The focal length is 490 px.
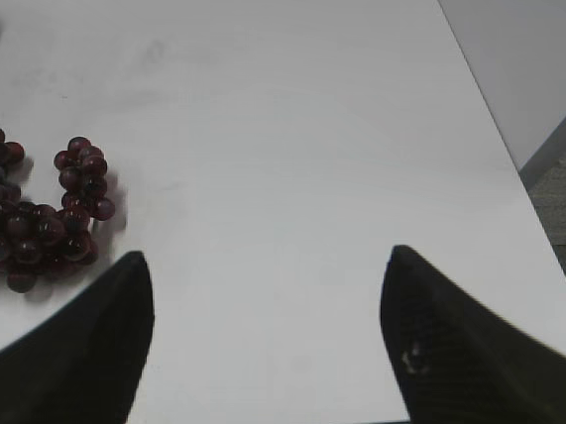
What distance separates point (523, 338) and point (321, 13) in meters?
0.500

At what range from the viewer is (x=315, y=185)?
39.2 centimetres

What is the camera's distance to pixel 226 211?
375mm

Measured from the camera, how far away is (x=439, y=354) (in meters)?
0.091

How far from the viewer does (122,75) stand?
1.492 feet

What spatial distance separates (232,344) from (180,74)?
10.46 inches

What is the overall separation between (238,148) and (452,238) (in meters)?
0.185

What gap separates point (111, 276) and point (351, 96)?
383 mm

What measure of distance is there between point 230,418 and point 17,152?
0.258 metres

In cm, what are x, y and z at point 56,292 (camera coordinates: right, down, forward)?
(-15.4, 5.5, 33.5)

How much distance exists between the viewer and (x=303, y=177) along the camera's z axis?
0.396m

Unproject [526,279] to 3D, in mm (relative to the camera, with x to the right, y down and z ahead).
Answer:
(172, 48, 352)

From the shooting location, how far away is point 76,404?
0.253ft

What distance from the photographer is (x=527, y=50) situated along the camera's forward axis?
1.264 feet

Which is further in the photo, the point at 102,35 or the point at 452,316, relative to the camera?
the point at 102,35

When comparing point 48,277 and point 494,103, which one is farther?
point 494,103

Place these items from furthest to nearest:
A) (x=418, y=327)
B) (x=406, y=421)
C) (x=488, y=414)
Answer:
(x=406, y=421) > (x=418, y=327) > (x=488, y=414)

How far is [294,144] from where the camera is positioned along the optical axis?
1.364 feet

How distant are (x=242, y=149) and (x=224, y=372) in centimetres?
18.4

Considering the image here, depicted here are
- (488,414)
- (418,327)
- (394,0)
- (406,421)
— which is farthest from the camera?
(394,0)

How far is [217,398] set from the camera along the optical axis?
302 millimetres

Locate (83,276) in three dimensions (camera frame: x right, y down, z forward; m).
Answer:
(-0.140, 0.045, 0.343)

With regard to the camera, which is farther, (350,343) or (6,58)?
(6,58)
